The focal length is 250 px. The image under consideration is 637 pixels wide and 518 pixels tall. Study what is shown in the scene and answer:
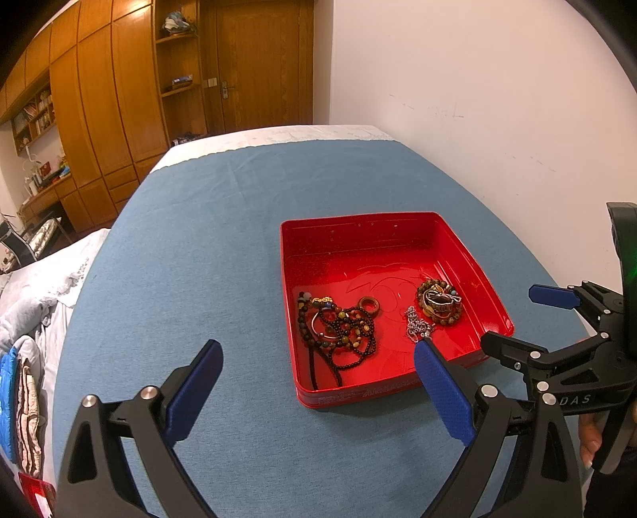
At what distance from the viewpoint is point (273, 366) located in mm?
253

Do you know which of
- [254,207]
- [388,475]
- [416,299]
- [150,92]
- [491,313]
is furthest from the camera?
[150,92]

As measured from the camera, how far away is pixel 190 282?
13.05 inches

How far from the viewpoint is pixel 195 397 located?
72 millimetres

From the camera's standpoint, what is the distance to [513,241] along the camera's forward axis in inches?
17.06

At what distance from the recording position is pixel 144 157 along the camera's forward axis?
4.800ft

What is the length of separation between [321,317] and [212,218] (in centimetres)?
30.3

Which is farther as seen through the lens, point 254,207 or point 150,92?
point 150,92

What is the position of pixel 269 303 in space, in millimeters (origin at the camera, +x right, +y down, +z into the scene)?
(-63, 43, 311)

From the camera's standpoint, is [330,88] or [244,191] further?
[330,88]

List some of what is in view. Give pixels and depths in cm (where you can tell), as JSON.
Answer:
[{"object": "red tin tray", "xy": [358, 235], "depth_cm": 36.2}, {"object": "silver chain", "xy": [416, 327]}, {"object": "door", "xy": [259, 64], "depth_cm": 163.2}, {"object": "brown ring", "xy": [369, 306]}, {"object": "white wall", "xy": [478, 100], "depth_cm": 46.7}, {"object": "blue cloth", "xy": [199, 259], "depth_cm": 36.4}]

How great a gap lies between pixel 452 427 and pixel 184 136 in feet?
7.78

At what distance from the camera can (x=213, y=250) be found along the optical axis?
380mm

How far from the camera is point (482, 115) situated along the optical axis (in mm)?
480

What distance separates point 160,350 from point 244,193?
380mm

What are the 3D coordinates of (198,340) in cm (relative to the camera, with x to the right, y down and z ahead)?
(-14.9, 8.7, 26.9)

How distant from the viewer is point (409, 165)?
26.51 inches

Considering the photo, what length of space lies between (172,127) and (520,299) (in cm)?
235.3
